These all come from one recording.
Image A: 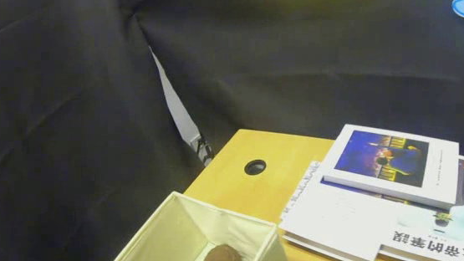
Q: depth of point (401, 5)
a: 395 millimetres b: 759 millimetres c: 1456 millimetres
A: a
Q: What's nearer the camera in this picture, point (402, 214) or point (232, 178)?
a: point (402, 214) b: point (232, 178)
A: a
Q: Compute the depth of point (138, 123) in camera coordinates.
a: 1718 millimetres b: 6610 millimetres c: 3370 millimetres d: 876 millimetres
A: d
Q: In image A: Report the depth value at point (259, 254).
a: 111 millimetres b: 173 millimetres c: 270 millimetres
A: c
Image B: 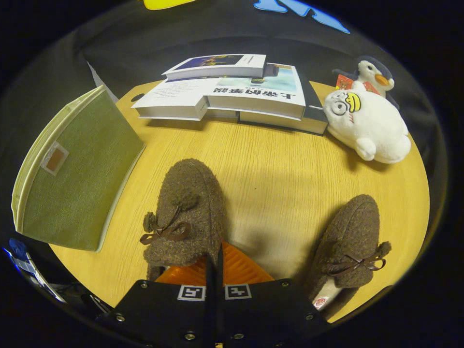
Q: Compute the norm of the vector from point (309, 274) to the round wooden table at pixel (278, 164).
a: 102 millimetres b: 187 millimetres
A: b
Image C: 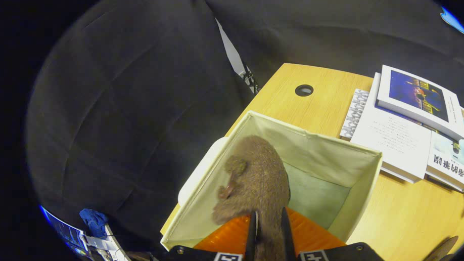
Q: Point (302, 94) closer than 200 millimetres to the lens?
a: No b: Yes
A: a
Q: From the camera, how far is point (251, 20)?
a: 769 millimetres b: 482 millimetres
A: b
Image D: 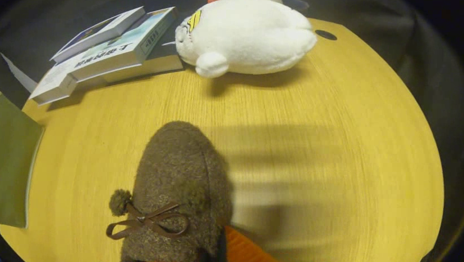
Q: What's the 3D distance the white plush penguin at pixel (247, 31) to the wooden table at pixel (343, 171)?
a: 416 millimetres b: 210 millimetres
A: b
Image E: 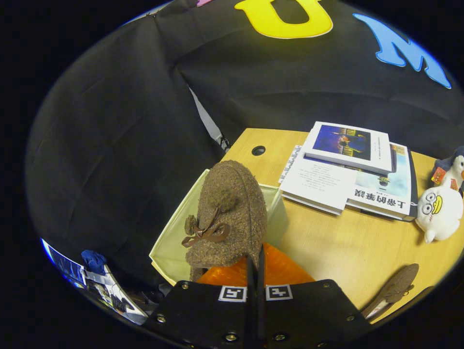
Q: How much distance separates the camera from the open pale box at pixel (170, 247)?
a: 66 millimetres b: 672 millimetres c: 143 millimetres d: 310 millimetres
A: d
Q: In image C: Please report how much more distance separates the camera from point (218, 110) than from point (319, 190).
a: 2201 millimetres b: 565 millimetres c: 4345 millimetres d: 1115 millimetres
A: b
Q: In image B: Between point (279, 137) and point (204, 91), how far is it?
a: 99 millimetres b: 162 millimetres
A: b
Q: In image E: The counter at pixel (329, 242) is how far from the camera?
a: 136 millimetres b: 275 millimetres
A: b
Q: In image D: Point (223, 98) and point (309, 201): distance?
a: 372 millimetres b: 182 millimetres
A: b
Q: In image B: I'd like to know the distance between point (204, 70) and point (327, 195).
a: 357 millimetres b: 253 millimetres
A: a
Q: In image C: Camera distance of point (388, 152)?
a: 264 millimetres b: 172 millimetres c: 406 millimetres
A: b
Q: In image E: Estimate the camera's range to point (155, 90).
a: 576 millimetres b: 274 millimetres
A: a
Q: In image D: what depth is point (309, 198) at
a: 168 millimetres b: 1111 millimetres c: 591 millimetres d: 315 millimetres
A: a
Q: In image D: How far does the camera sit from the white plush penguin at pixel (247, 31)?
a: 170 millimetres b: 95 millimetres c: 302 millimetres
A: a
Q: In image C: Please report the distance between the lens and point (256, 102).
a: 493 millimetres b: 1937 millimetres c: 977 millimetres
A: a
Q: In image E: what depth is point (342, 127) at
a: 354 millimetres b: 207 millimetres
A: a
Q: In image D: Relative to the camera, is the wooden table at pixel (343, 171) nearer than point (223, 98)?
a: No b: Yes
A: b
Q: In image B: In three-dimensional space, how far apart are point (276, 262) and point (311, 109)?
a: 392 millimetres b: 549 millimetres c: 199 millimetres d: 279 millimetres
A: d
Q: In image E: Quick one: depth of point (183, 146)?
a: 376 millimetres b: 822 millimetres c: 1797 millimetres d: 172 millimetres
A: b
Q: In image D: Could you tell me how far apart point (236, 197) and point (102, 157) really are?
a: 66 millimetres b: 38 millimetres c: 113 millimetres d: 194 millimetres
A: d
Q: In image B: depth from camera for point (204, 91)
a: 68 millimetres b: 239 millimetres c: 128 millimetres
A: b
